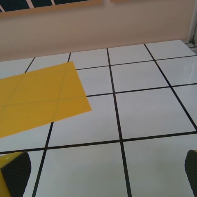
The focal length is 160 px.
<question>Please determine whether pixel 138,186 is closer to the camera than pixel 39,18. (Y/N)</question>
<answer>Y</answer>
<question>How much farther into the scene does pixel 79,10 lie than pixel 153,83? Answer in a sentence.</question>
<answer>In this image, pixel 79,10 is behind pixel 153,83 by roughly 11.4 centimetres.</answer>
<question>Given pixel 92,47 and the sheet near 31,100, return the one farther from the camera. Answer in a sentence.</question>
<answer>Measured from the camera, the farther of pixel 92,47 and the sheet near 31,100 is pixel 92,47.</answer>
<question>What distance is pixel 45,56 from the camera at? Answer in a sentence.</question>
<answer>The range from the camera to pixel 45,56 is 44.5 centimetres.</answer>
